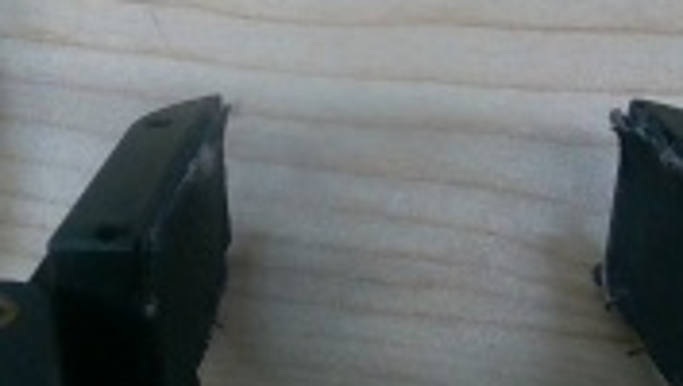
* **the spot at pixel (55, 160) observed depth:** 117 millimeters
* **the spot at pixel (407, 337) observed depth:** 107 millimeters
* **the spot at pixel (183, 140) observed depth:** 83 millimeters
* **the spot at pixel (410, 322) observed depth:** 108 millimeters
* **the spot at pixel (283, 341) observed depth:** 107 millimeters
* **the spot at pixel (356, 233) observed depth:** 113 millimeters
